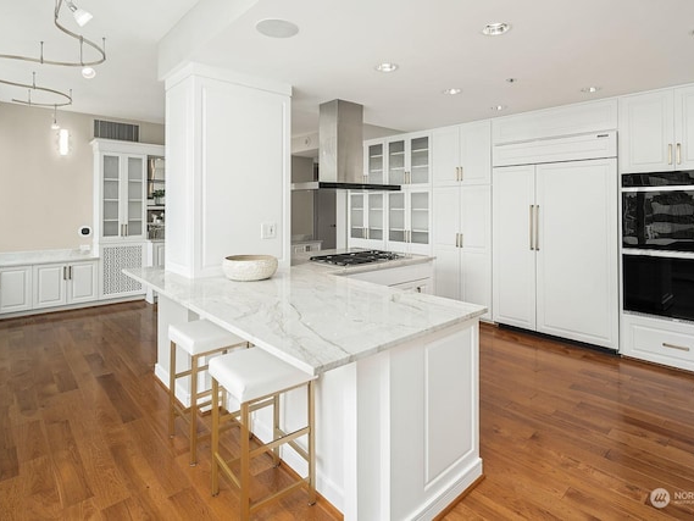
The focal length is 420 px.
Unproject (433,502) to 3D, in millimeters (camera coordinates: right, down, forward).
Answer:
(374, 1040, 1809)

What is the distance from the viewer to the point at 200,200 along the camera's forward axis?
2913mm

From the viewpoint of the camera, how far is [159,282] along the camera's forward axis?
109 inches

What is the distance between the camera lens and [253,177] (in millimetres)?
3139

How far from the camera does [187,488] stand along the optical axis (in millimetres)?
2015

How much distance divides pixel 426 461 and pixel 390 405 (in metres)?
0.37

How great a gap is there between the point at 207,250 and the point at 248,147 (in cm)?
81

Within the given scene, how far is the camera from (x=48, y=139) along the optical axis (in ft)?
17.7

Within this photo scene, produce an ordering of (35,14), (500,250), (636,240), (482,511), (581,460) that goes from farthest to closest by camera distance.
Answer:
(500,250) → (636,240) → (35,14) → (581,460) → (482,511)

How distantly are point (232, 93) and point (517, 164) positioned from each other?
9.69 ft

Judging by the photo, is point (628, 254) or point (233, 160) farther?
point (628, 254)

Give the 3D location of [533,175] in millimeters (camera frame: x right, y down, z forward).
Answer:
(1906, -872, 4263)

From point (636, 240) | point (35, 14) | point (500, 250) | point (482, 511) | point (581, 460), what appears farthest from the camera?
point (500, 250)

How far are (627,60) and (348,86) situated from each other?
1.98m

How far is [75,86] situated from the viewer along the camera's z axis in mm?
4351

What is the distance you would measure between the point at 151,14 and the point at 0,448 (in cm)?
270

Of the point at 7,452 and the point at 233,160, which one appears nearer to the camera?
the point at 7,452

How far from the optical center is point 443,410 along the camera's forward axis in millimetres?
1863

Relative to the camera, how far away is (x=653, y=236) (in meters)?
3.53

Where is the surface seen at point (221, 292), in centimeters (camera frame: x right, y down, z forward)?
(-73, 18, 247)

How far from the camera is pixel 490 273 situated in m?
4.75

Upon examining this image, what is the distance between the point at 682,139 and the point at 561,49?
5.25ft

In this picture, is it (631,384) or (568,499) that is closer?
(568,499)
